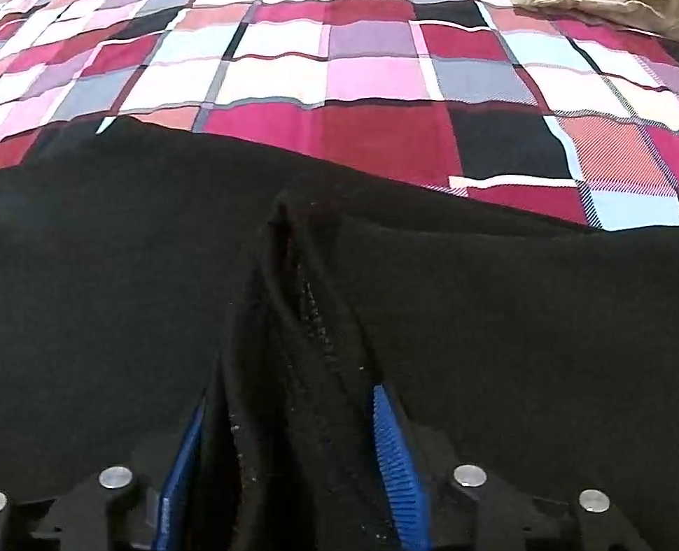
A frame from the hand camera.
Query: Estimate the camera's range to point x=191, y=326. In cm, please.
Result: 14.2 cm.
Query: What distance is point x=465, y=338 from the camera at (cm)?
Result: 13.5 cm.
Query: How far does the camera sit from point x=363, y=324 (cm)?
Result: Roughly 13.7 cm from the viewpoint.
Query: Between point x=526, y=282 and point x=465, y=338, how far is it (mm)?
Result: Around 32 mm.
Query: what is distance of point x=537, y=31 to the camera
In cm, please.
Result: 28.9 cm from the camera.
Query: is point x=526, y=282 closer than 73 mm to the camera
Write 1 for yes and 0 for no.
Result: 0
